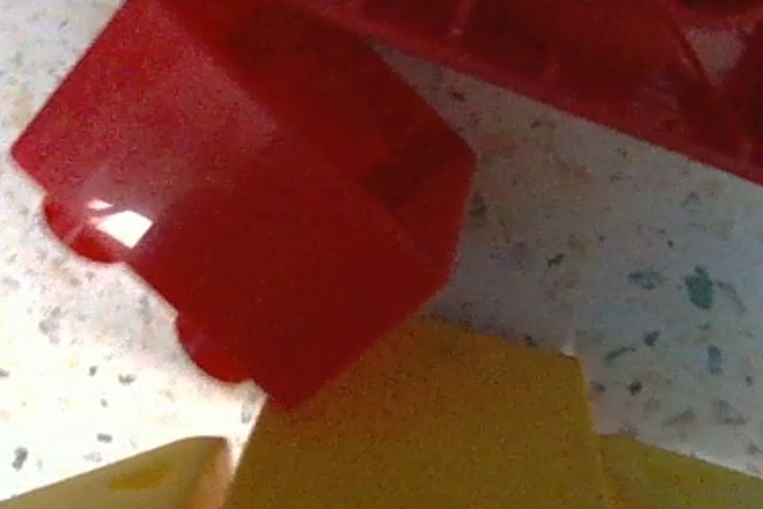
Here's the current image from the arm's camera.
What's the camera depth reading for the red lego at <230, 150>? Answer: 6 centimeters
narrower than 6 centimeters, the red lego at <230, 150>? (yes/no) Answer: yes
